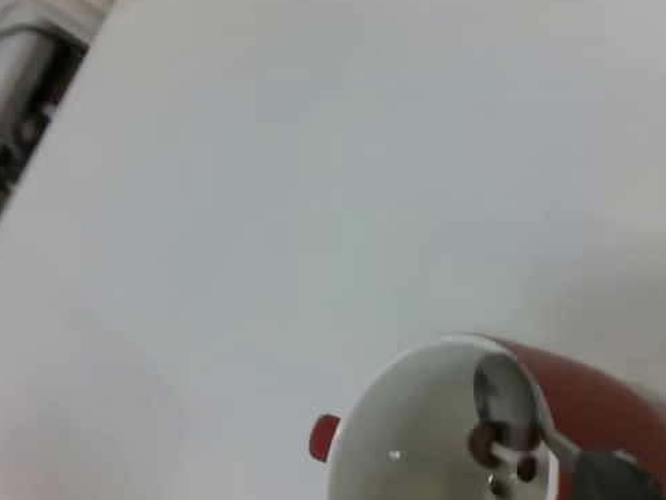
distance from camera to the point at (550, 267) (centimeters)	31
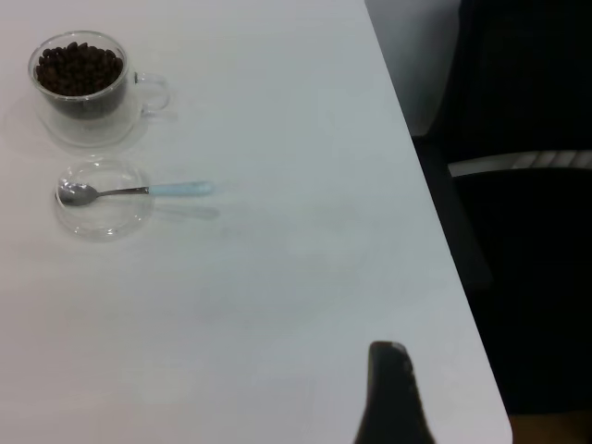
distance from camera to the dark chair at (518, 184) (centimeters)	92
